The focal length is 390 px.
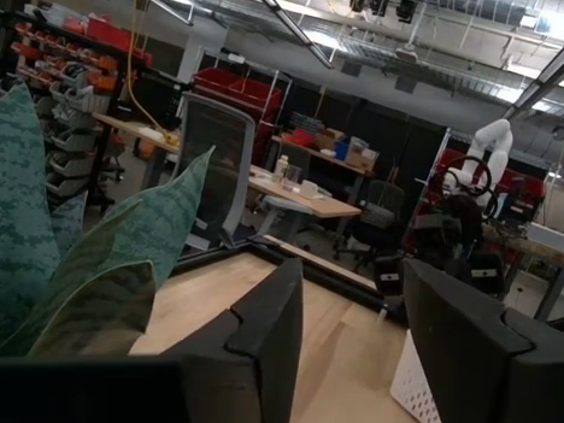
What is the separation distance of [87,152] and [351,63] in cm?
357.2

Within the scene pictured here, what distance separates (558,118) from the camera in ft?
15.051

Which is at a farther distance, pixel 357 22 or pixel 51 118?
pixel 357 22

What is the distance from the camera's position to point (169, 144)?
8.696 feet

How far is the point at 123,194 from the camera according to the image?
3.683 m

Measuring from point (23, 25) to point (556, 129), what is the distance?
563.8 centimetres

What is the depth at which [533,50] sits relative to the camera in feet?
12.764

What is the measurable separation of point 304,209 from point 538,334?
6.393 feet

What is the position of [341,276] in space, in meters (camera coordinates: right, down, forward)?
(0.136, 0.147, 0.871)

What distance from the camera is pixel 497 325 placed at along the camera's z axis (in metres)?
0.065

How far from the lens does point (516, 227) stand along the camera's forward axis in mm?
2282

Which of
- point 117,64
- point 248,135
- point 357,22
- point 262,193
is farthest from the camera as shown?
point 357,22

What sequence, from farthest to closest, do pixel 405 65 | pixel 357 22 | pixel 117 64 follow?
pixel 405 65
pixel 357 22
pixel 117 64

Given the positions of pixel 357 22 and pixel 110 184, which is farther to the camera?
pixel 357 22

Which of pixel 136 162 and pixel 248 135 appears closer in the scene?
pixel 248 135

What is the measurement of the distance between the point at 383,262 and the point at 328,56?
17.166ft

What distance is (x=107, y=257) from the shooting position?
213 millimetres

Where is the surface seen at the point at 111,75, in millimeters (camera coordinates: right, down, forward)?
(-1258, -1013, 3024)

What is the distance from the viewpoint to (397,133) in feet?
15.297

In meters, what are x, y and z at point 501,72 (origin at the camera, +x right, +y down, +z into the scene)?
(2.586, -1.634, 4.341)

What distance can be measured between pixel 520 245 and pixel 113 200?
10.398 ft

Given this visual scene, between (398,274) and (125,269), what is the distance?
0.493 m

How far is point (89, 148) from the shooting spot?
3.173 m
